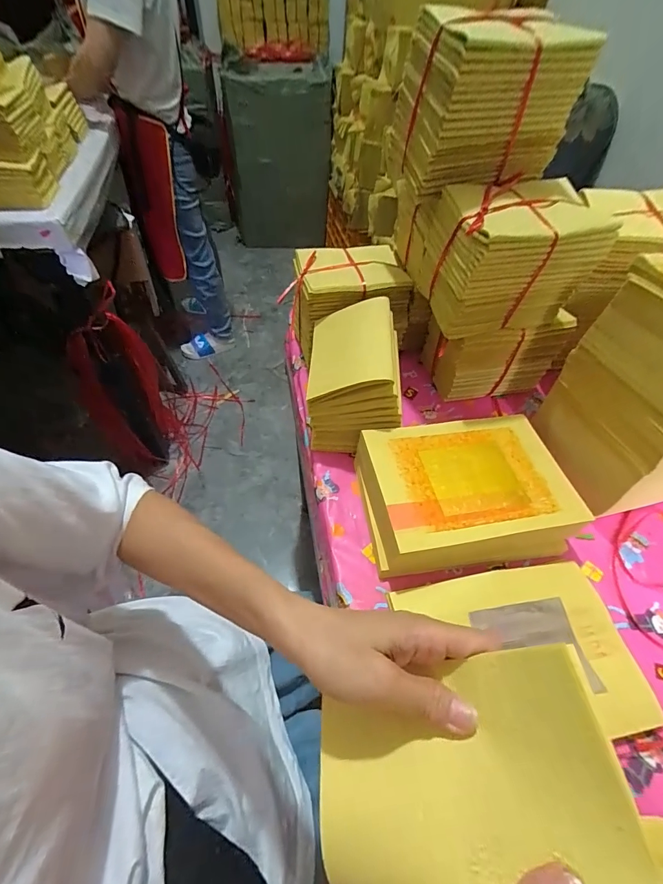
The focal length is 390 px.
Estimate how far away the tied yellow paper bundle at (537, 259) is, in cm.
48.3
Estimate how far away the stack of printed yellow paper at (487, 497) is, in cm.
47.4
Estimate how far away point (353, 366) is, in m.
0.482
